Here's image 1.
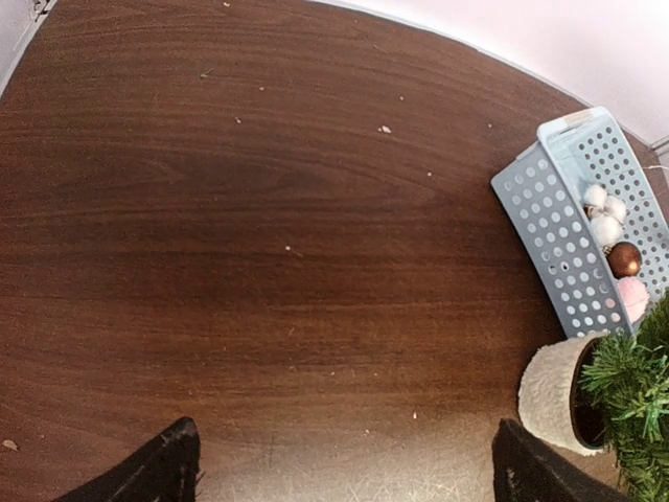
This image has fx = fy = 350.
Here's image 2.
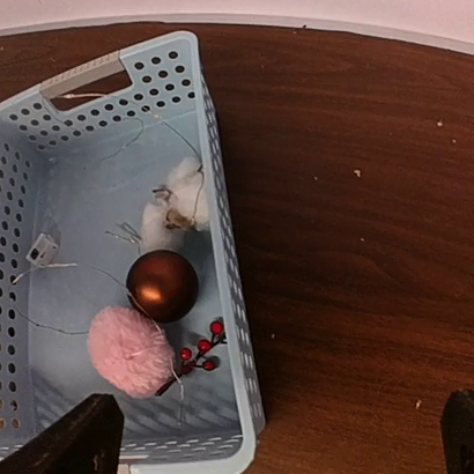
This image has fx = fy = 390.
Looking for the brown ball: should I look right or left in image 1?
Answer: Right.
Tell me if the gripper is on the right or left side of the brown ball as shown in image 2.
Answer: Right.
